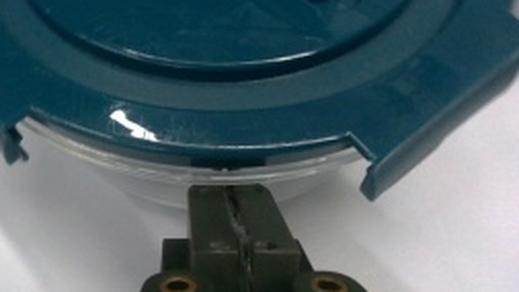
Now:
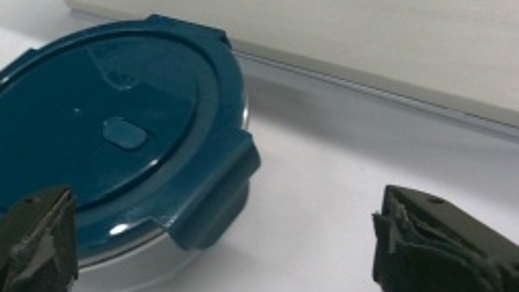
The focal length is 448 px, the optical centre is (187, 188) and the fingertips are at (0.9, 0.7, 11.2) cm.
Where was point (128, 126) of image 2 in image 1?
out of view
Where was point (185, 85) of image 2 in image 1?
out of view
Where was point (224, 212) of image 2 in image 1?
[426, 150]
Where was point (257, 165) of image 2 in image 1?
[502, 87]
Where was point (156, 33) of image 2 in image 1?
out of view
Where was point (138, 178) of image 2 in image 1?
[323, 53]
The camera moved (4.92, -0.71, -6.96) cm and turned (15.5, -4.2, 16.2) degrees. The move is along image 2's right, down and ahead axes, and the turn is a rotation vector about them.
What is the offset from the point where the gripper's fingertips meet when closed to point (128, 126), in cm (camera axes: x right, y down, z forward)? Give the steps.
Same point in image 1: out of view, so can't triangulate
Depth: about 18.7 cm
Right of the camera = (x - centre x) * depth / focal length = (128 - 187) * 18.7 / 448 = -2.5 cm
Down from the camera = (y - centre y) * depth / focal length = (126 - 188) * 18.7 / 448 = -2.6 cm
From the fingertips = (right, down, depth) - fingertips = (-2.5, -2.6, 18.7) - (0.9, 0.7, 11.2) = (-3.4, -3.3, 7.5) cm
Would closing now pinch that exact spot? no
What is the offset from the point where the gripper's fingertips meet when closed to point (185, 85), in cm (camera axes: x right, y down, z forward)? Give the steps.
Same point in image 1: out of view, so can't triangulate
Depth: about 19.7 cm
Right of the camera = (x - centre x) * depth / focal length = (185 - 187) * 19.7 / 448 = -0.1 cm
Down from the camera = (y - centre y) * depth / focal length = (85 - 188) * 19.7 / 448 = -4.5 cm
From the fingertips = (right, down, depth) - fingertips = (-0.1, -4.5, 19.7) - (0.9, 0.7, 11.2) = (-1.0, -5.2, 8.5) cm
Would closing now pinch that exact spot? no
